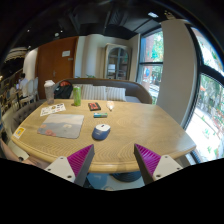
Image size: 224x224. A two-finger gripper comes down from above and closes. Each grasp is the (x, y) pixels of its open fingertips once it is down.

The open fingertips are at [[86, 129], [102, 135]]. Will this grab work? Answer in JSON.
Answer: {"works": false, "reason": "finger_hits_object"}

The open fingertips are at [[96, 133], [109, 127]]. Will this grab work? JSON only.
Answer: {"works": false, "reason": "finger_hits_object"}

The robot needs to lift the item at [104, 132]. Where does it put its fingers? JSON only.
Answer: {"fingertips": [[92, 131], [109, 136]]}

